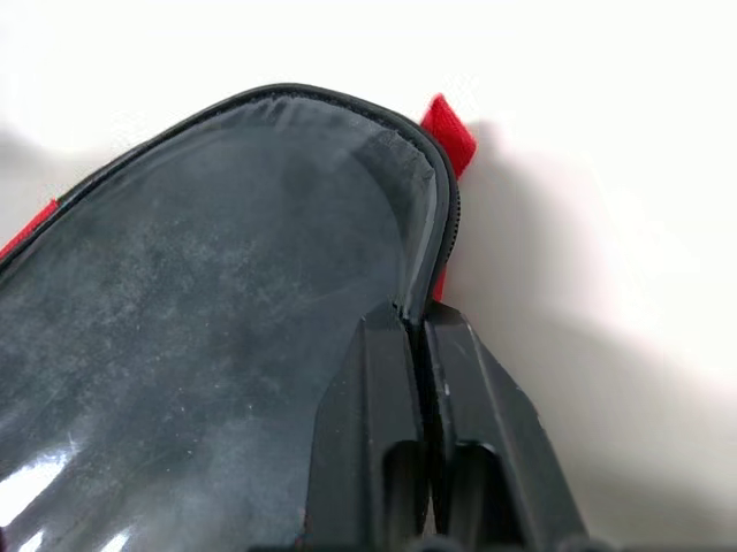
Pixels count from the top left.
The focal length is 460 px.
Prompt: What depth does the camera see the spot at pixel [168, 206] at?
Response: 15.7 cm.

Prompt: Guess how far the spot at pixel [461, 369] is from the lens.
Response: 6.9 cm.

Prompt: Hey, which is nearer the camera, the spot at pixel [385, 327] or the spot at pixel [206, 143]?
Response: The spot at pixel [385, 327].

